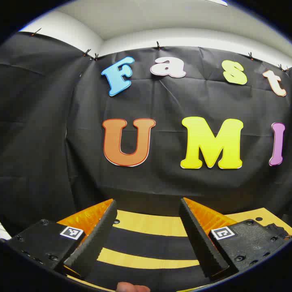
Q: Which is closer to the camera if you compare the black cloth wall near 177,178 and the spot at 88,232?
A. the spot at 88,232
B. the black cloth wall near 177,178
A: A
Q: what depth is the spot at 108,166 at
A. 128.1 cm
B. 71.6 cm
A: B
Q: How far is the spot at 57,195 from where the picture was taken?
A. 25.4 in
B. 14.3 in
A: A
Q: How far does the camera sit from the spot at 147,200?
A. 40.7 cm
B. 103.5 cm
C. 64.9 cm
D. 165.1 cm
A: C
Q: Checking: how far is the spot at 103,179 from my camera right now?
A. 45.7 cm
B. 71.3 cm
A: B
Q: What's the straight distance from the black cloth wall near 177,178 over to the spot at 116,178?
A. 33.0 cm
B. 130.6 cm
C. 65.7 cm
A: A
